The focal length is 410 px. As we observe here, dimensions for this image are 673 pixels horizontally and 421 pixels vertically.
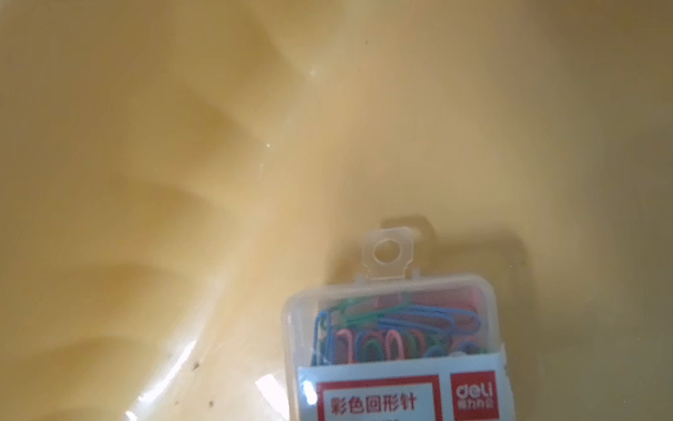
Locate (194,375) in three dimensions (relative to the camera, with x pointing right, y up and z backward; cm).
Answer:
(-4.2, -4.7, -13.0)

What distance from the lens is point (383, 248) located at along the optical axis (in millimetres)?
123

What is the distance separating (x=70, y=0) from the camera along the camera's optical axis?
79 mm

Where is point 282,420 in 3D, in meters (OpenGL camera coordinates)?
(-0.015, -0.059, -0.124)

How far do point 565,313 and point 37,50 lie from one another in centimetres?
13.5

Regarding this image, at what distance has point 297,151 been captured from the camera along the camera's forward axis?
129 mm

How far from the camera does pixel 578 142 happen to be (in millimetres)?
114

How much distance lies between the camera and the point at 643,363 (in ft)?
0.353

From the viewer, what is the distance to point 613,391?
0.109m

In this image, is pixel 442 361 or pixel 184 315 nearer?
pixel 442 361

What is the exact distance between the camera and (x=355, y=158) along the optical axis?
12.6 centimetres

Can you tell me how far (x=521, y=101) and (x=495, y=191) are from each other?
2.6cm

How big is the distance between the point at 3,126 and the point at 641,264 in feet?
0.500

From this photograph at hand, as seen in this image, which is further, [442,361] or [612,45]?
[612,45]

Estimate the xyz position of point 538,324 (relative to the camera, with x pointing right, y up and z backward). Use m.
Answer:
(0.061, -0.032, -0.114)

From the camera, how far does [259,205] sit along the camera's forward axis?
130 mm

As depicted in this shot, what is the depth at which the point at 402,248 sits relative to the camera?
12.2cm

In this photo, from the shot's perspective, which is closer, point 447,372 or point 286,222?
point 447,372

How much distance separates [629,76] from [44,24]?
13.9 cm

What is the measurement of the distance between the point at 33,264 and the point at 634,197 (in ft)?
0.516

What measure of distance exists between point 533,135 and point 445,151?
0.026m
